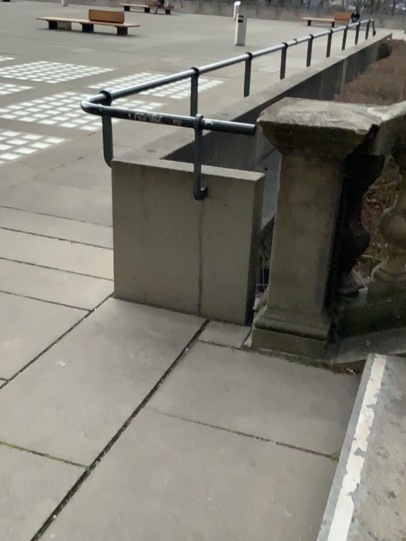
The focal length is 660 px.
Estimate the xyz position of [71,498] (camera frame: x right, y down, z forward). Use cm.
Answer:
(-45, 78, 224)

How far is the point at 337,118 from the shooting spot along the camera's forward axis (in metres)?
2.77

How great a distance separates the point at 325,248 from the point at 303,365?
1.91ft

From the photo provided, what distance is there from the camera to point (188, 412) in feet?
9.05

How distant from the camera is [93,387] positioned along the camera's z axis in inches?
113

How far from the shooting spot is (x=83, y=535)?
2092 millimetres

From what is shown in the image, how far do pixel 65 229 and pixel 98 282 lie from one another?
2.91 ft

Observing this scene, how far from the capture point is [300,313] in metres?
3.15

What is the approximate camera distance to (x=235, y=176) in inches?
125

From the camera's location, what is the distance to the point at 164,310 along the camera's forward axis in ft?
11.7

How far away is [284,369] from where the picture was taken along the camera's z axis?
313cm

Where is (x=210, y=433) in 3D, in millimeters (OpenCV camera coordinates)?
(31, 656, 2631)

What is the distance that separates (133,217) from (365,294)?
4.13 feet

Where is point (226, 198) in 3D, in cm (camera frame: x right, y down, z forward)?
(11, -35, 323)

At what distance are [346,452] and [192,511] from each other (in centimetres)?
60

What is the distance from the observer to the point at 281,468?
245cm

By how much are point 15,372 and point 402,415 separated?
1.67 m

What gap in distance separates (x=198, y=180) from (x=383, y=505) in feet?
5.80
